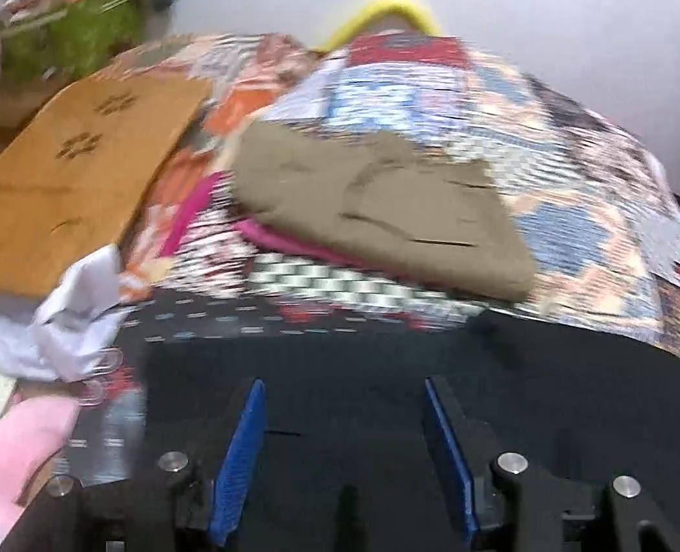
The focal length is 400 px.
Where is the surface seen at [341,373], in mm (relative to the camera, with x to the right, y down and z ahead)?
(1, 55, 224)

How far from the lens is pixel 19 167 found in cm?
46.1

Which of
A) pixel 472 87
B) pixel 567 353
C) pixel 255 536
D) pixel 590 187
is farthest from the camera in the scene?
pixel 472 87

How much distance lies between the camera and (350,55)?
70.6 cm

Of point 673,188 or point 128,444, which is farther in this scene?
point 673,188

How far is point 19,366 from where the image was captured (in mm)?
355

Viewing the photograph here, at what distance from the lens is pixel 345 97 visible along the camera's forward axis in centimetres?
58.7

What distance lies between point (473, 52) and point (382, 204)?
54.9 cm

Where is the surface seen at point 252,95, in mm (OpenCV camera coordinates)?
(-189, -394, 793)

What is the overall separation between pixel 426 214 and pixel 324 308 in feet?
0.456

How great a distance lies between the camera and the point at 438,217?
1.210 ft

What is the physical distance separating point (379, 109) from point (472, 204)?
0.253 m

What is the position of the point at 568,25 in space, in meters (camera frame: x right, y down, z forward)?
(0.898, -1.000, 1.160)

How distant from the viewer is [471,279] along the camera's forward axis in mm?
339

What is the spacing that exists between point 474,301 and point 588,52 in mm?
1578

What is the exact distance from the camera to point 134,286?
1.382 ft

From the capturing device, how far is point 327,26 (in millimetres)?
1317

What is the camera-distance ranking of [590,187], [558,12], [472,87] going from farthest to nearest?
[558,12], [472,87], [590,187]

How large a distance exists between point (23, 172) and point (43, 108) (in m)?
0.236

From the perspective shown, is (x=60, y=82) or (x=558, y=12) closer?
(x=60, y=82)

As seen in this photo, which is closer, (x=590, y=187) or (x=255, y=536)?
(x=255, y=536)

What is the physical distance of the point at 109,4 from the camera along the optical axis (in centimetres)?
98.6

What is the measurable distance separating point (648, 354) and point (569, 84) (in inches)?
62.23
